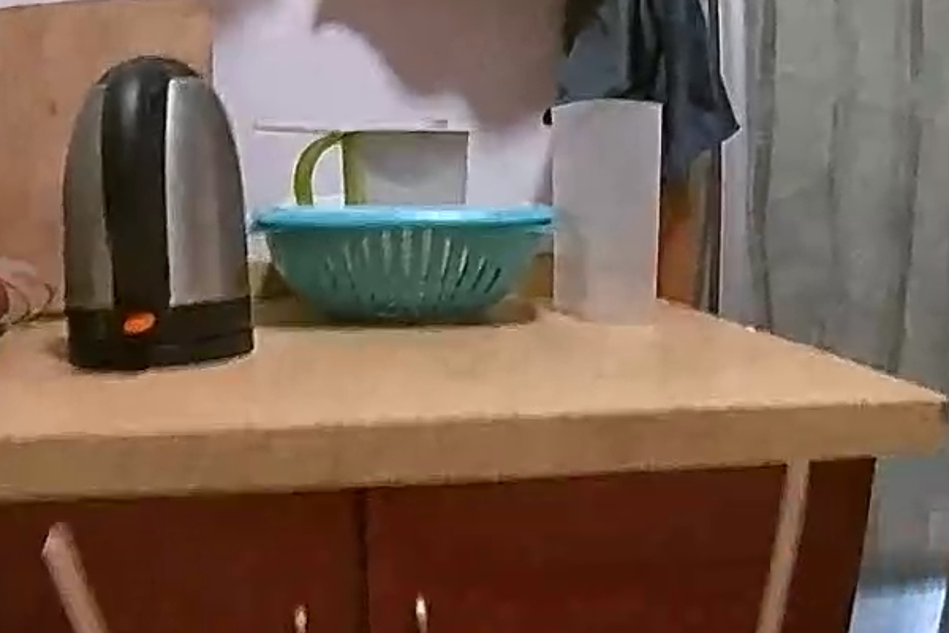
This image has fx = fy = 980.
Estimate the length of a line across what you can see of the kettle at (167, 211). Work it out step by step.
Real size ≈ 14.0 cm
Endpoints: (61, 218), (245, 207)
Apparent size = sqrt((245 - 61)^2 + (218 - 207)^2) = 184 px
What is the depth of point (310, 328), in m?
0.874
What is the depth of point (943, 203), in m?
1.434
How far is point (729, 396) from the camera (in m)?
0.599
